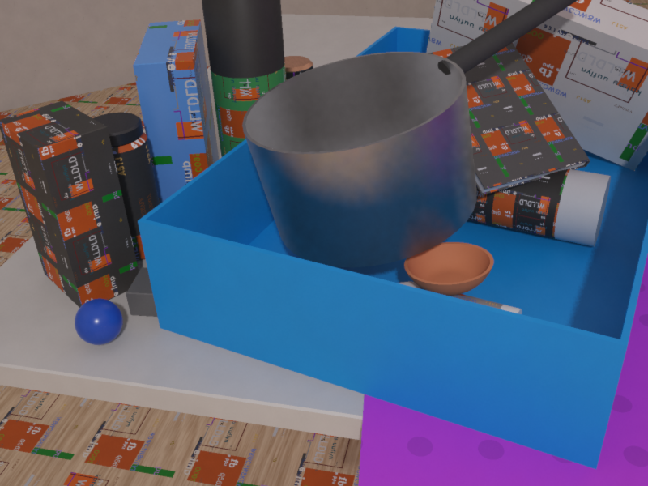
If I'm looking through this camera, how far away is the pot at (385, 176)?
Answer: 572mm
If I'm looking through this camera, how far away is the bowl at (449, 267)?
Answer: 663mm
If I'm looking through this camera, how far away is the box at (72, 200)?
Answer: 659mm
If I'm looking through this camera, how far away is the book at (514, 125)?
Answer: 771mm
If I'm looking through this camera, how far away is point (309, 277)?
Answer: 565mm
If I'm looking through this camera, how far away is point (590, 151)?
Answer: 922mm
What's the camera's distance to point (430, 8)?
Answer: 3622mm
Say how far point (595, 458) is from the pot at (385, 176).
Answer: 262mm
